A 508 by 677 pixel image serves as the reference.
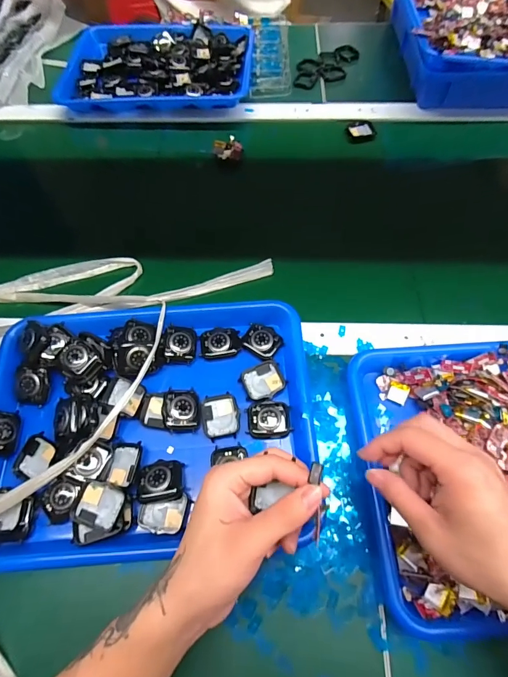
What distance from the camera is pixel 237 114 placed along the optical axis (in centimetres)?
62.5

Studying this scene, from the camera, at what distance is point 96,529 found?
32.8 centimetres

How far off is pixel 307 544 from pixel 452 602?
0.396 ft

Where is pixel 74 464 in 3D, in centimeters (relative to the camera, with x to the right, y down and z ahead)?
(-16.9, 11.9, 34.4)

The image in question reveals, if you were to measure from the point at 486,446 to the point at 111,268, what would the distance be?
468 millimetres

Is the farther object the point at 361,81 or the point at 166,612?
the point at 361,81

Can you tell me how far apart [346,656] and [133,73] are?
0.84m

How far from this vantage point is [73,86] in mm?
623

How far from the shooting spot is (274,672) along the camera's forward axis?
30.2 centimetres

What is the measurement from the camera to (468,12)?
0.65m

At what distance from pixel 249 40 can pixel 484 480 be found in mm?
754

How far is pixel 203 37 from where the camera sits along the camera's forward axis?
2.225 feet

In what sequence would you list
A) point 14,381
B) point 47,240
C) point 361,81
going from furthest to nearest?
1. point 47,240
2. point 361,81
3. point 14,381

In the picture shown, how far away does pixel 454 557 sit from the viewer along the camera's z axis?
23.3cm

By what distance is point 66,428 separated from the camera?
362mm

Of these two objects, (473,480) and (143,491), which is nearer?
(473,480)

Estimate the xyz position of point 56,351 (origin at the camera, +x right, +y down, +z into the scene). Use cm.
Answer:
(-21.4, 1.4, 39.5)

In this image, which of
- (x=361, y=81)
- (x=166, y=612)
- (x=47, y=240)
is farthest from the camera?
(x=47, y=240)

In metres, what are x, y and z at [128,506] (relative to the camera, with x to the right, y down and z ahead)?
(-0.118, 0.158, 0.343)

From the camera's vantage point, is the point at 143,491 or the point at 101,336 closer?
the point at 143,491

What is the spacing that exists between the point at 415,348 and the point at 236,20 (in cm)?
77.1

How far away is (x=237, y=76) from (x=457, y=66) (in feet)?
1.15

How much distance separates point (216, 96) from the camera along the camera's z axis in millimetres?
602
